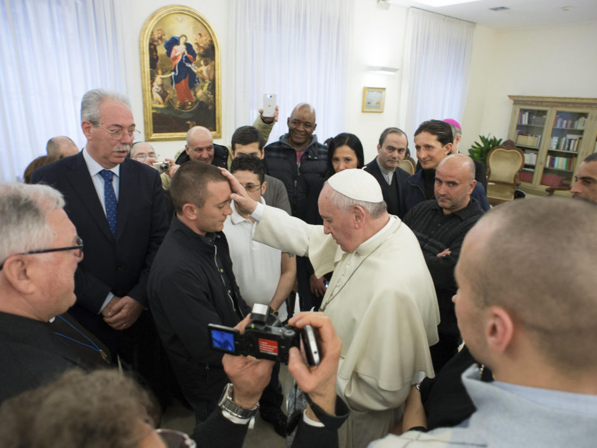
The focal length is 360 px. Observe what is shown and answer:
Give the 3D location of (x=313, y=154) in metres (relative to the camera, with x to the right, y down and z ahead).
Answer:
(0.15, -0.72, 3.71)

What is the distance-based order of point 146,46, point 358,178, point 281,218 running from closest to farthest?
1. point 358,178
2. point 281,218
3. point 146,46

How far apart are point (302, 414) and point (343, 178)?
3.52 feet

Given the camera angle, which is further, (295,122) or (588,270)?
(295,122)

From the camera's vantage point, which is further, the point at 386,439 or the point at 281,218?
the point at 281,218

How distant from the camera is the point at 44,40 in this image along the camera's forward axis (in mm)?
4239

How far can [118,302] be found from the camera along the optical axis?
202 cm

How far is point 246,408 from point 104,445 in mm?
631

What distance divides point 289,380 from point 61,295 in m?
2.23

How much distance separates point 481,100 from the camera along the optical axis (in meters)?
10.5

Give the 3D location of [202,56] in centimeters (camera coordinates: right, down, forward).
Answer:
(-153, -264, 557)

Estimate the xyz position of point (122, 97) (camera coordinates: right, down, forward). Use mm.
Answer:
(-1082, -775, 2139)

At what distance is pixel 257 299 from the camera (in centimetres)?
244

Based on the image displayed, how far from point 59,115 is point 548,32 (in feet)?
36.0

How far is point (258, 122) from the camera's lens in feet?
14.6

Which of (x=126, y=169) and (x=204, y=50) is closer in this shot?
(x=126, y=169)

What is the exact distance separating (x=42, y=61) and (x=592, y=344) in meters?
5.63

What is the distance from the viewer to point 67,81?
4516 millimetres

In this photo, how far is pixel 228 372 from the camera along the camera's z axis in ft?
3.52

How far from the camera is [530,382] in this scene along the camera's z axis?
27.5 inches

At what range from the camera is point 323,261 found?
86.3 inches

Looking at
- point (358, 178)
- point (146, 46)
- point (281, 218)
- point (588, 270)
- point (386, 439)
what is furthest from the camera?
point (146, 46)

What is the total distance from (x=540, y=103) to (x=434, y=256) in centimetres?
913
